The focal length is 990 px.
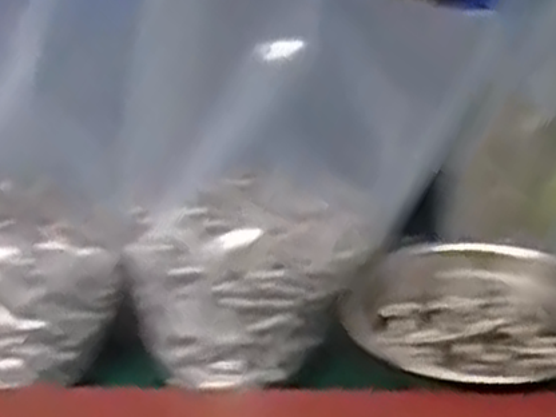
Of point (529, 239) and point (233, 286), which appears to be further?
point (529, 239)

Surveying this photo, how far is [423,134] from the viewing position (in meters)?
0.509

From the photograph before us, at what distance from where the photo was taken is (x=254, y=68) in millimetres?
474

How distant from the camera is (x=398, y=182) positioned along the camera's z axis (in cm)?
51.6

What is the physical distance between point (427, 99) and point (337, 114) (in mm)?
49

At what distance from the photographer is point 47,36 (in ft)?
1.661

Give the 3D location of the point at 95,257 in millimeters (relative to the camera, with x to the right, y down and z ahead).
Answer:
(-93, 25, 501)

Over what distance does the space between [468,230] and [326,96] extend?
0.130 m

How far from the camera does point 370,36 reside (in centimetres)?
47.8

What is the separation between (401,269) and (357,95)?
0.331ft

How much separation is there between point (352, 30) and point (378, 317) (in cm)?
15.2

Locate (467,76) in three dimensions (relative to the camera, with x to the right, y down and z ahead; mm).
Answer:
(96, -67, 506)

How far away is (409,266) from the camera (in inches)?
20.84

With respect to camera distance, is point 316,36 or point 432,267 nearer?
point 316,36

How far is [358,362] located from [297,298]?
0.062m

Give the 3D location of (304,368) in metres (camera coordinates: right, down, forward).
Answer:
(0.013, 0.082, 0.508)

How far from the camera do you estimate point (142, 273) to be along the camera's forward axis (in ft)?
1.625

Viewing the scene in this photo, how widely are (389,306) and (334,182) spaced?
7.6 centimetres

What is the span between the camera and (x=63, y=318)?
49.6 centimetres

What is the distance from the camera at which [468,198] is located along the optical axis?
0.546 meters
